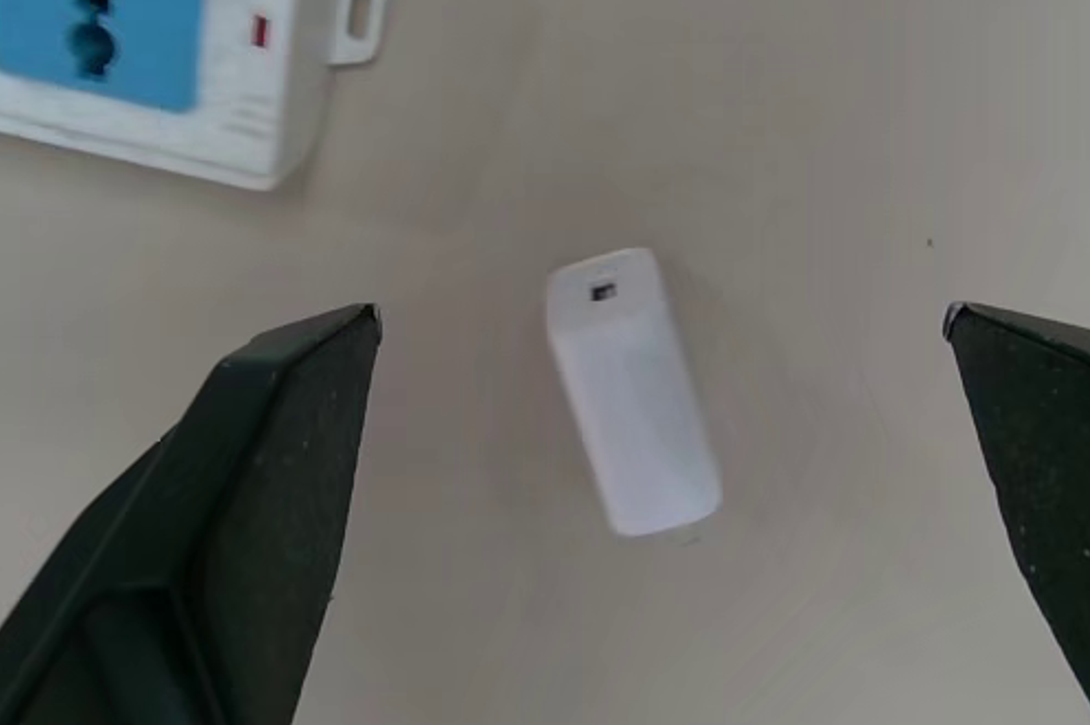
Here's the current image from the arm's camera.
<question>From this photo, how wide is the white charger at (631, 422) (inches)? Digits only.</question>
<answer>1.0</answer>
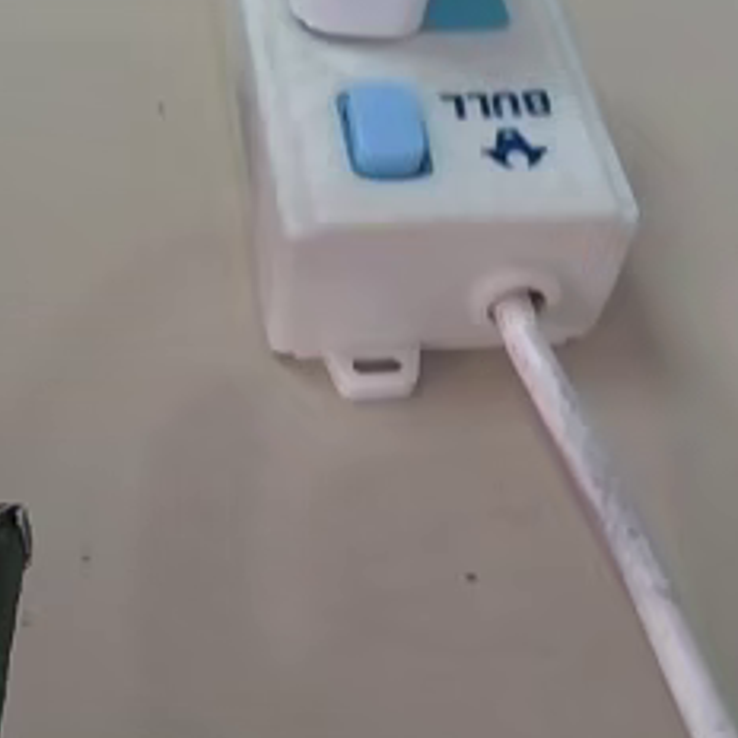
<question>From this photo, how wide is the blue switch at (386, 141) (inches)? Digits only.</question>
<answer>0.5</answer>
